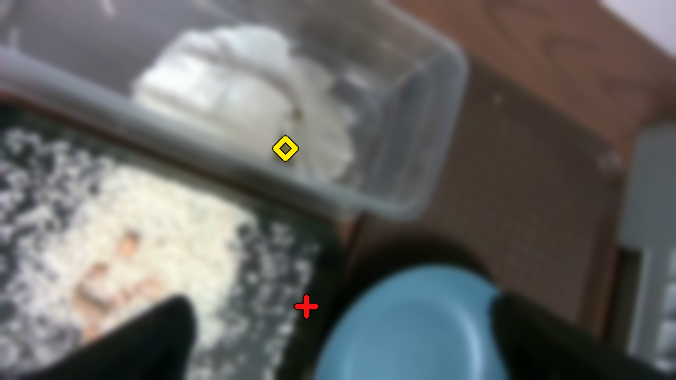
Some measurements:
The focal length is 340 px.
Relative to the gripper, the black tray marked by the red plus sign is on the left.
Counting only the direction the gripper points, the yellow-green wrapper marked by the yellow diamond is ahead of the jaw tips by 6 inches.
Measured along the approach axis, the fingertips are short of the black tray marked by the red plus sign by 6 inches.
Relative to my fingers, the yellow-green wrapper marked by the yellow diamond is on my left.
